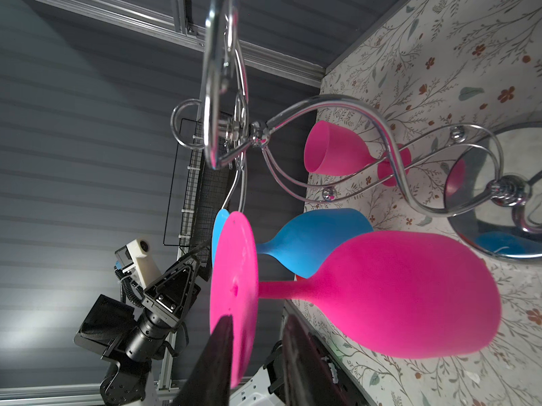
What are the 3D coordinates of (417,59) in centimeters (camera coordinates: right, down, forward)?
(26.0, -23.9, 41.6)

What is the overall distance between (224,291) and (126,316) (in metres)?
0.33

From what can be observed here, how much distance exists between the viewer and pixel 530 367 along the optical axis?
9.68 inches

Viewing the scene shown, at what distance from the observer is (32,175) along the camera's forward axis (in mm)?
583

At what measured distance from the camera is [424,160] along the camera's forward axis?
38.1 cm

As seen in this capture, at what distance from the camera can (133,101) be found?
25.47 inches

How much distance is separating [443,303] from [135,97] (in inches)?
31.24

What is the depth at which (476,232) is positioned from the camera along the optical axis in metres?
0.29

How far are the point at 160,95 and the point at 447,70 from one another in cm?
68.9

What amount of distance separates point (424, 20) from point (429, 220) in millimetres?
330

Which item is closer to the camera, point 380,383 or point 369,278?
point 369,278

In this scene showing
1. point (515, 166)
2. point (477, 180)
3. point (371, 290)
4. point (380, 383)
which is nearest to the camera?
point (371, 290)

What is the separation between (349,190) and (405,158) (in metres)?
0.16

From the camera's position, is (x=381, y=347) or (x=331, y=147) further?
(x=331, y=147)

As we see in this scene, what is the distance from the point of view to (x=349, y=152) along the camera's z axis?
367 mm

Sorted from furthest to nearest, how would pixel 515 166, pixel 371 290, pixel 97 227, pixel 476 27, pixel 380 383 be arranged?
pixel 97 227 → pixel 380 383 → pixel 476 27 → pixel 515 166 → pixel 371 290

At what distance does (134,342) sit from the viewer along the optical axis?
0.35 metres

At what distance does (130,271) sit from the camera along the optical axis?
0.36 m

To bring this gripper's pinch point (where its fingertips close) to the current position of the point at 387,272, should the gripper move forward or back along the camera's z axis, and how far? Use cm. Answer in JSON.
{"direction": "forward", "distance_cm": 3.4}

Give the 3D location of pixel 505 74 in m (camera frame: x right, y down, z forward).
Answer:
(0.288, -0.148, 0.293)

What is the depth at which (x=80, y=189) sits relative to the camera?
0.62 meters

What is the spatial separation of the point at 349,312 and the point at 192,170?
639 millimetres

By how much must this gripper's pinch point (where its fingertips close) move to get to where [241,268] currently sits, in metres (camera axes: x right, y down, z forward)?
(-0.011, -0.019, 0.015)

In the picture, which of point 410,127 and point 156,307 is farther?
point 410,127

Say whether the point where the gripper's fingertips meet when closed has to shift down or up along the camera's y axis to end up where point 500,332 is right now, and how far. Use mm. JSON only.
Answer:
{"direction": "down", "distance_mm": 86}

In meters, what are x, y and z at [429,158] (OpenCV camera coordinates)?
(0.251, -0.066, 0.373)

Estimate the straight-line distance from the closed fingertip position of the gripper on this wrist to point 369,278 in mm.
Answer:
68
